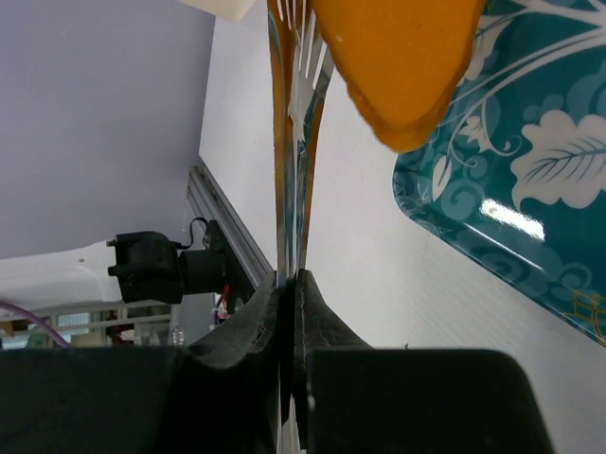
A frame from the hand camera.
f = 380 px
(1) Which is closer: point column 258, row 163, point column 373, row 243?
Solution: Should be point column 373, row 243.
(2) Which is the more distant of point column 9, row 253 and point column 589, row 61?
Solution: Point column 9, row 253 lies farther out.
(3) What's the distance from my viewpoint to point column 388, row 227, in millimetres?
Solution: Somewhere near 254 millimeters.
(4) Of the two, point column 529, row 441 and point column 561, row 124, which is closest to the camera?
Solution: I'd say point column 529, row 441.
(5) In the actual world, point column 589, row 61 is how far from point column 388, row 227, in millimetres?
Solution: Somewhere around 137 millimeters.
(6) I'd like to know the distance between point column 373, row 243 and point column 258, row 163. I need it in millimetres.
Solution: I get 229 millimeters.
